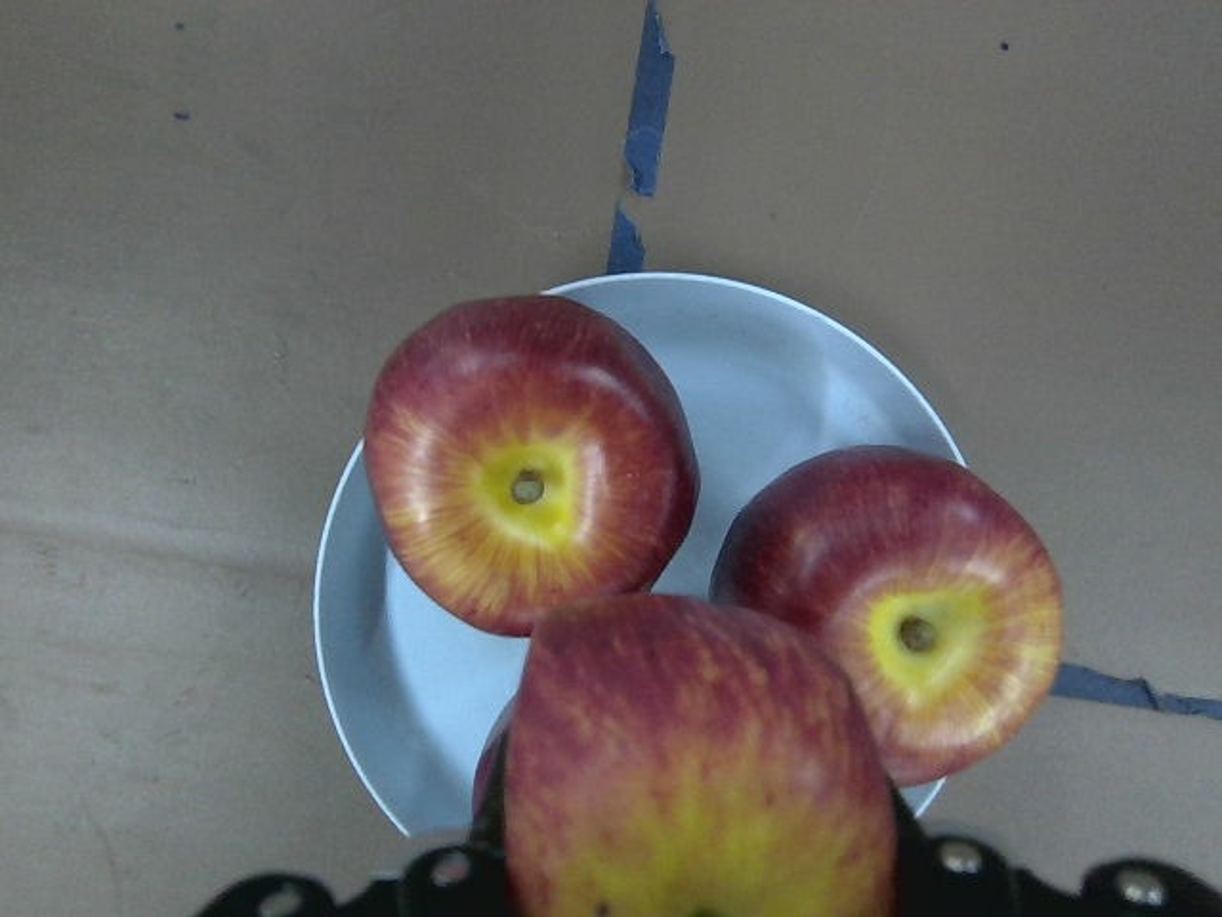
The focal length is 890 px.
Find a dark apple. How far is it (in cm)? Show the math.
Location: (881, 549)
Endpoints: (785, 473), (1028, 719)
Size in the image = √((1028 - 785)² + (719 - 473)²) = 346 px
Physical size ≈ 7.3 cm
Distance = focal length × physical size / size in the image = 890 × 7.3 / 346 = 18.8 cm
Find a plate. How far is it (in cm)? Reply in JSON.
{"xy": [778, 386], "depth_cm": 24.3}
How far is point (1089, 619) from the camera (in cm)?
25.5
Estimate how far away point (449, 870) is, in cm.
11.2
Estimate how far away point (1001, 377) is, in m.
0.247
